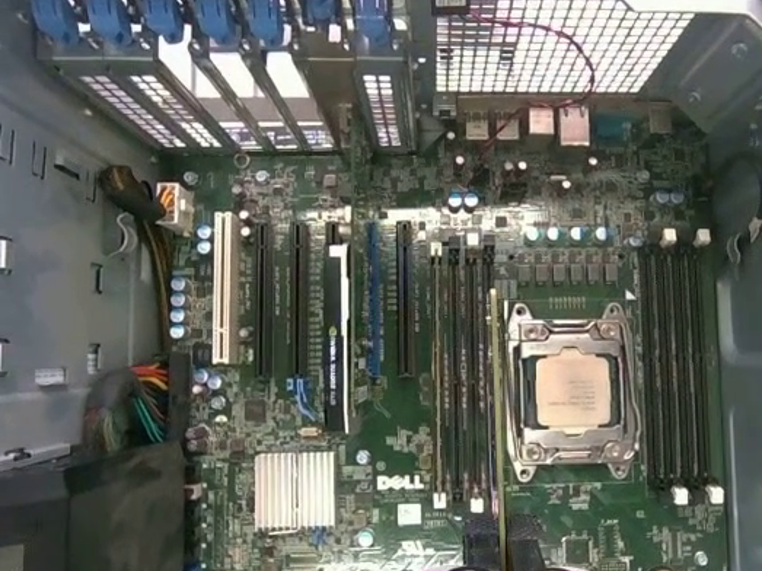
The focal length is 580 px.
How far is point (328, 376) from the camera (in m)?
0.267
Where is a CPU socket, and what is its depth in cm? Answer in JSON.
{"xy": [574, 415], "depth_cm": 33.2}
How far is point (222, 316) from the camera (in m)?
0.320
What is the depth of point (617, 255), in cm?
34.8
